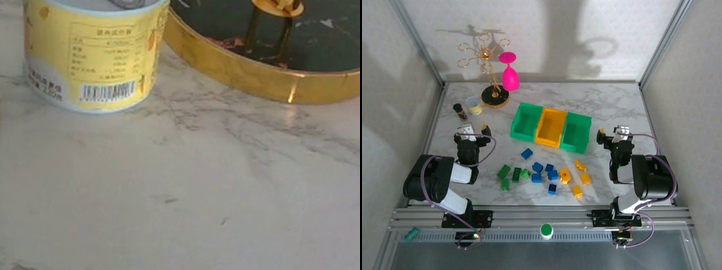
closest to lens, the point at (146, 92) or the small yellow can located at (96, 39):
The small yellow can located at (96, 39)
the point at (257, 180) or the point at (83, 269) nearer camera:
The point at (83, 269)
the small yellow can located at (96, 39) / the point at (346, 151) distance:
14.3 centimetres
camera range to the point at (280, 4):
35.1 centimetres
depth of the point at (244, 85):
31.3 centimetres
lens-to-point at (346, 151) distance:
29.6 centimetres
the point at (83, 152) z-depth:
26.1 centimetres
